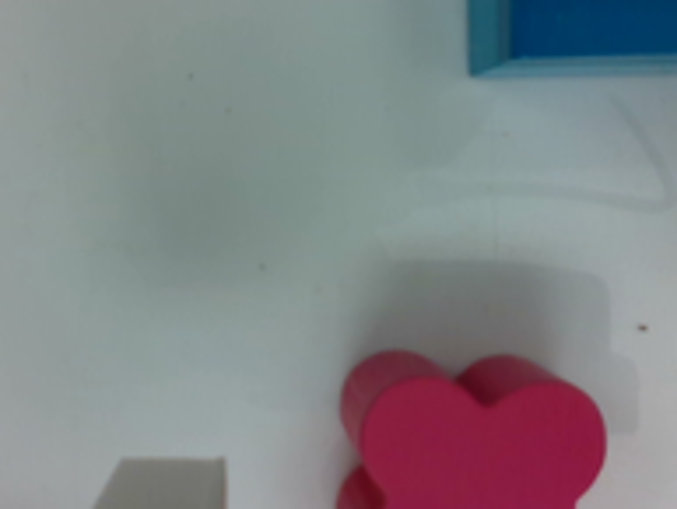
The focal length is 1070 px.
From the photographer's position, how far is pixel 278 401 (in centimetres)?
19.5

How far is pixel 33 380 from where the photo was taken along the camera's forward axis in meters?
0.189

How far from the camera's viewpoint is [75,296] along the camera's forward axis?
189 millimetres

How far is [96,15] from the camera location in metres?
0.187

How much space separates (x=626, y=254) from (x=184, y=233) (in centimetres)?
8.1

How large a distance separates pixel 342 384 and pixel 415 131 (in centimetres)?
4.8

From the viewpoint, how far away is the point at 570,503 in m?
0.176

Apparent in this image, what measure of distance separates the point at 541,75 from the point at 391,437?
0.227 ft

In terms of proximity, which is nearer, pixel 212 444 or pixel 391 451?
pixel 391 451

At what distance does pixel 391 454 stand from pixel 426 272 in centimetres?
3.8

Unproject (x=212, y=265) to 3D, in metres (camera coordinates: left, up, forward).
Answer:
(0.023, -0.002, 0.192)

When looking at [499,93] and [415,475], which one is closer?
[415,475]

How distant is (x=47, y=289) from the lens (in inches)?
7.44

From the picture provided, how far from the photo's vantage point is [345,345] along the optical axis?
196 mm

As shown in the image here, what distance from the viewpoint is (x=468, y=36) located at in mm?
194

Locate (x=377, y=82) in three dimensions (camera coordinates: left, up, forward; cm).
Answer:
(-0.7, 3.1, 19.3)

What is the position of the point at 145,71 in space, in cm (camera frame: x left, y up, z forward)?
(3.4, 3.2, 18.9)

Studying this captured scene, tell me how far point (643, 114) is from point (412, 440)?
2.96 inches

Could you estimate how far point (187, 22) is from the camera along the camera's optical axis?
0.620 feet

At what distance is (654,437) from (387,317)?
54mm
